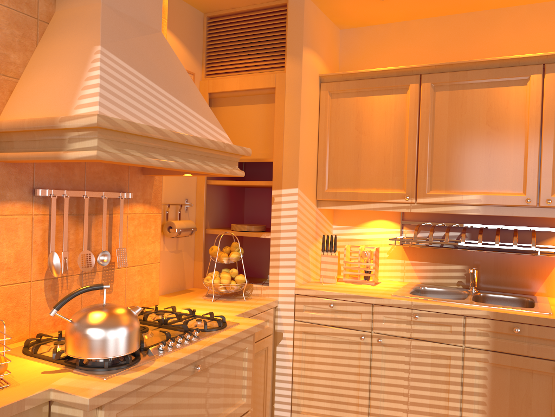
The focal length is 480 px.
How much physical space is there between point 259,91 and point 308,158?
1.62 ft

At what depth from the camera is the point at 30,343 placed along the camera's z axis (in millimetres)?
1749

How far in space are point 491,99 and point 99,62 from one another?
194 centimetres

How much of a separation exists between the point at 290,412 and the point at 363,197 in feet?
4.25

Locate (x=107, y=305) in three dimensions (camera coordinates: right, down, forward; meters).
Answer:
(-0.58, 0.33, 1.63)

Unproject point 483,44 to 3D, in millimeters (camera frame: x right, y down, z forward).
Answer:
(1211, -962, 2830)

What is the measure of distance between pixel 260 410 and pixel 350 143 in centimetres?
160

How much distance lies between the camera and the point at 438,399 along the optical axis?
7.79ft

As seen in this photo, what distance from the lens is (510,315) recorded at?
222 centimetres

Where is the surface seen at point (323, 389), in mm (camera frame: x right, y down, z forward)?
(255, 992, 2647)

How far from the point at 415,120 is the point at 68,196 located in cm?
183

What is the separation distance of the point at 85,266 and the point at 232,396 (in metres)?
0.84

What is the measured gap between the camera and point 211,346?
1.86 metres

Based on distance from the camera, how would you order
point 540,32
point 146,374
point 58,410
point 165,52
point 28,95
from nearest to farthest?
1. point 58,410
2. point 146,374
3. point 28,95
4. point 165,52
5. point 540,32

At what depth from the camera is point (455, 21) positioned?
9.51 ft

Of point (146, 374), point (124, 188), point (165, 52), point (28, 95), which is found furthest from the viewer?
point (124, 188)

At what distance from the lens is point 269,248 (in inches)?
136

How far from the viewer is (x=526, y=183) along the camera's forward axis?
7.99 feet

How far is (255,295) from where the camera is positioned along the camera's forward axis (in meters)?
2.83

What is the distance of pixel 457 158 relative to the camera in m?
2.59

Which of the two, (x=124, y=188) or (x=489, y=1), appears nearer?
(x=124, y=188)

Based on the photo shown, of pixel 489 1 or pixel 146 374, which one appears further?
pixel 489 1

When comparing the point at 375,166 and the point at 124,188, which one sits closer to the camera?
the point at 124,188
